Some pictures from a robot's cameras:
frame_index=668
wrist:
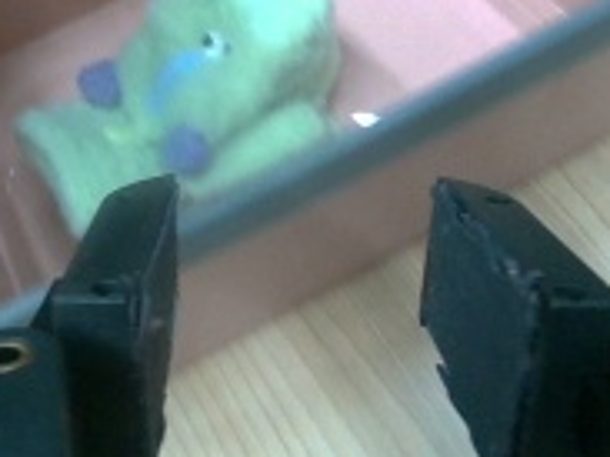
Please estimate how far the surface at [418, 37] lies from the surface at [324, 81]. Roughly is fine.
6 centimeters.
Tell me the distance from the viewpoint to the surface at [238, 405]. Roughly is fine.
23 centimeters.
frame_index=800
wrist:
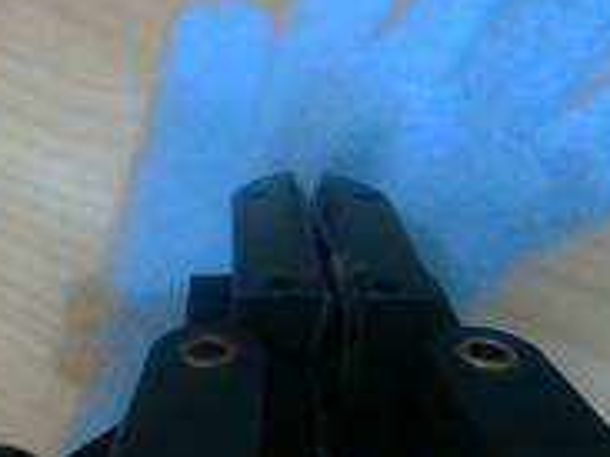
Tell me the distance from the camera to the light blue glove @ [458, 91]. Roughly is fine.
21 centimeters.
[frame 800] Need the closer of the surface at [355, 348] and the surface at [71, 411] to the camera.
The surface at [355, 348].
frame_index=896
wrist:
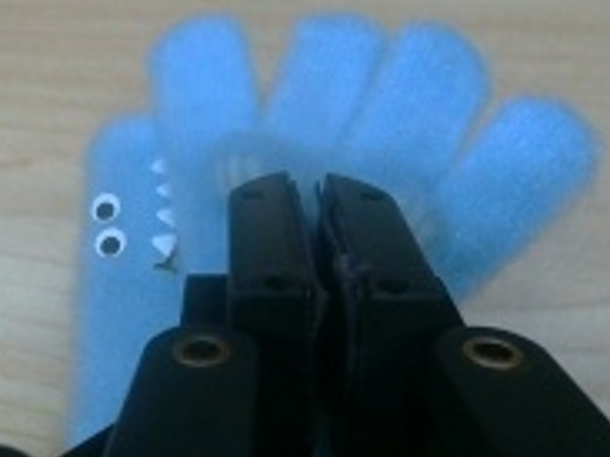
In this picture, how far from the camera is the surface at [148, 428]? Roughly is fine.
6 centimeters.
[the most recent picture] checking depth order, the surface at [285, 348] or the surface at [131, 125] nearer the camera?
The surface at [285, 348].
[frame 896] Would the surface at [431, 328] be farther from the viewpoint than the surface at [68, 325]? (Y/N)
N.
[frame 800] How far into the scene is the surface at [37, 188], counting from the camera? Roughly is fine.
20 centimeters.
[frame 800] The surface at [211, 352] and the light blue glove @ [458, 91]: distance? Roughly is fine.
16 centimeters.
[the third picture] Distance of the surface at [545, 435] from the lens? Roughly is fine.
6 centimeters.
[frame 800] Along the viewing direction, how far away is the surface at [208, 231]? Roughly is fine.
19 centimeters.
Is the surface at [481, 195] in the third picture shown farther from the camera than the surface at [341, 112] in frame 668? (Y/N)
N.
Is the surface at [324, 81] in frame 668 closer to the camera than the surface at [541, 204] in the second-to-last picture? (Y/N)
N.
